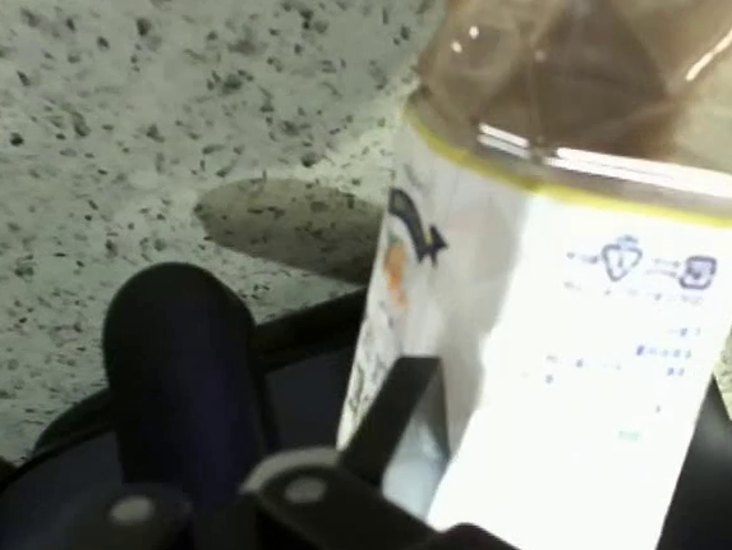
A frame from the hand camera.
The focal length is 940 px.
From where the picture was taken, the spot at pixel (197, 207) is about 0.256 metres away.
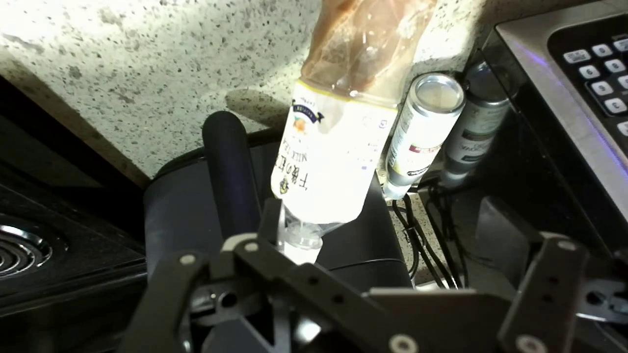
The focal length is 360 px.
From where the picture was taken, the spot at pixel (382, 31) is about 0.208 metres away.
